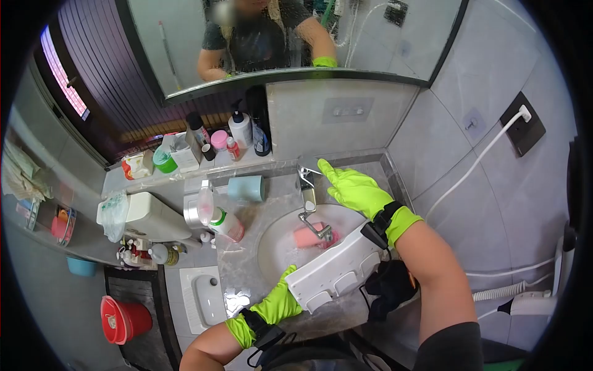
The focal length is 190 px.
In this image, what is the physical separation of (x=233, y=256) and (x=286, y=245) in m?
0.212

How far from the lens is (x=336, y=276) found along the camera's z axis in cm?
39.4

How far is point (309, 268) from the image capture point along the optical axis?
373 millimetres

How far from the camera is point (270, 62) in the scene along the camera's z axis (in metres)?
0.735

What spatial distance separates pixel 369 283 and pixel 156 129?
83.1 cm

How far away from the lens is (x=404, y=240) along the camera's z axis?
0.277 metres

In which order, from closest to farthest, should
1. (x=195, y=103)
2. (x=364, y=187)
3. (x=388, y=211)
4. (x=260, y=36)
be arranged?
(x=388, y=211), (x=364, y=187), (x=195, y=103), (x=260, y=36)

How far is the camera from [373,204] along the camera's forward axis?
34.2 cm

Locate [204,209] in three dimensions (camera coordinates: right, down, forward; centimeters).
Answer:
(-17.6, 5.2, 34.8)

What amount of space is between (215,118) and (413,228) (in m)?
0.604

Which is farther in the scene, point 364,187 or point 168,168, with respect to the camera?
point 168,168

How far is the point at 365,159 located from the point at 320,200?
21.7 centimetres

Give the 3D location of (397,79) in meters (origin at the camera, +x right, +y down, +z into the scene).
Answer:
(0.235, -0.232, 0.328)

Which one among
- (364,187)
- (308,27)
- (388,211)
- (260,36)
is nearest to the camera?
(388,211)

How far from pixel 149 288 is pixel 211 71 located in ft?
5.165

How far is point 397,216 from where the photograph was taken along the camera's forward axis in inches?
11.96

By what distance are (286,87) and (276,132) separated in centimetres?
14.3

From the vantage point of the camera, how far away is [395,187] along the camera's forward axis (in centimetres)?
58.4

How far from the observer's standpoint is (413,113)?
436 mm

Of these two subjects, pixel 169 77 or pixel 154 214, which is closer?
pixel 154 214

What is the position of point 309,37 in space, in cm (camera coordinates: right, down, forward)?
(6.2, -52.7, 53.5)

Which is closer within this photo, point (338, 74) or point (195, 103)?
point (338, 74)

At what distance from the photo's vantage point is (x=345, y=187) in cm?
39.7
